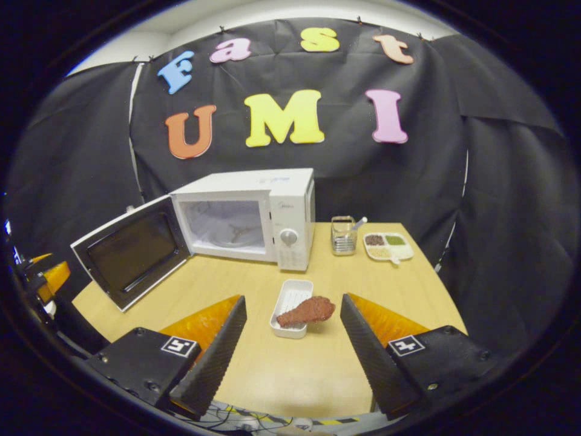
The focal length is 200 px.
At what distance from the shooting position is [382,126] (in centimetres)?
70.7

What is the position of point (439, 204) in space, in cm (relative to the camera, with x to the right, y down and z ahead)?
(77.7, -8.7, 79.2)

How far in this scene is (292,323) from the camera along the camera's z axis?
315 millimetres

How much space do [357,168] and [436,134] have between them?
0.493m

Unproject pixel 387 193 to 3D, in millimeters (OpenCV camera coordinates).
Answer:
(452, -132, 823)

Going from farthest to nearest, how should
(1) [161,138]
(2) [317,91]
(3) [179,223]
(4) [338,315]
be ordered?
(1) [161,138] > (2) [317,91] > (3) [179,223] > (4) [338,315]

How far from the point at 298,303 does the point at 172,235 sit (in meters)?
0.444

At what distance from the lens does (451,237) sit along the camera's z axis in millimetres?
849

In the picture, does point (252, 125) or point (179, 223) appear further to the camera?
point (252, 125)

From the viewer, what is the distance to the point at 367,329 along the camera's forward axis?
0.088 metres

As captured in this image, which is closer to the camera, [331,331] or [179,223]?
[331,331]

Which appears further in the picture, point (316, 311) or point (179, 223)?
point (179, 223)

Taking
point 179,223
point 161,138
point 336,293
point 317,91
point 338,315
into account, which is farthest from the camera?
point 161,138

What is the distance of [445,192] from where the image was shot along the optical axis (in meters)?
0.761

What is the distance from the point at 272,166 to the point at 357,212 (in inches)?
18.44

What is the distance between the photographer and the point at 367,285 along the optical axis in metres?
0.442

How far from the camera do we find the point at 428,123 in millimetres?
649

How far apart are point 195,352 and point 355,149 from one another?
0.885 meters

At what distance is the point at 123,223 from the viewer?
0.365m

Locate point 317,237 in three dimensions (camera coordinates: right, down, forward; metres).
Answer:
(0.100, 0.080, 0.709)

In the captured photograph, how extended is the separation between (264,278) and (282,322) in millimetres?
199

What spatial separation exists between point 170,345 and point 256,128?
37.18 inches

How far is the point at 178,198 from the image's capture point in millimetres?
505
